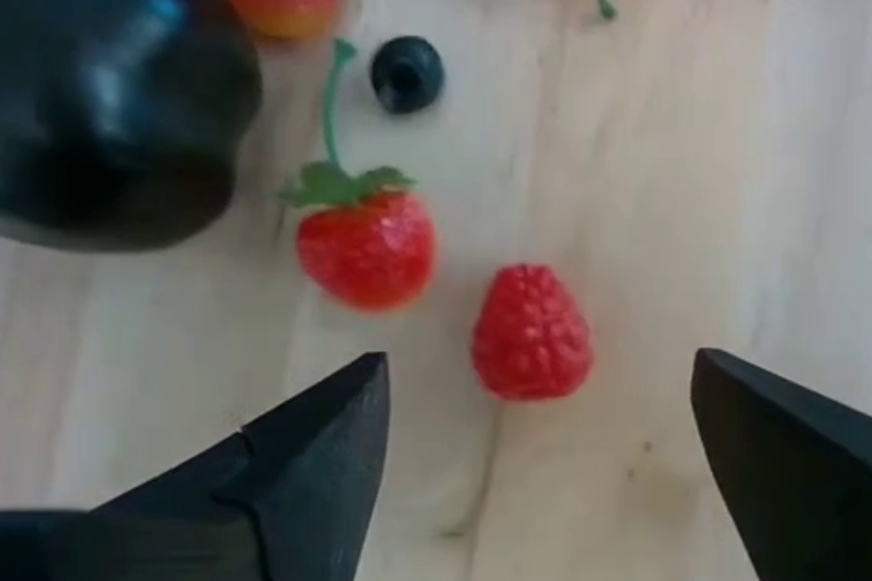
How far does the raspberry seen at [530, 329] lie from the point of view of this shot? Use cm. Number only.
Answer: 11.6
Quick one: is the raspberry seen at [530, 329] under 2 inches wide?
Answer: yes
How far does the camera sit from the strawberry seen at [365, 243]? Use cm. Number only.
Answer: 11.6
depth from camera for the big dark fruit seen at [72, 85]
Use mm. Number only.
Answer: 87
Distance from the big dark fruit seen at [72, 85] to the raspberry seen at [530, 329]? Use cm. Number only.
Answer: 8.2
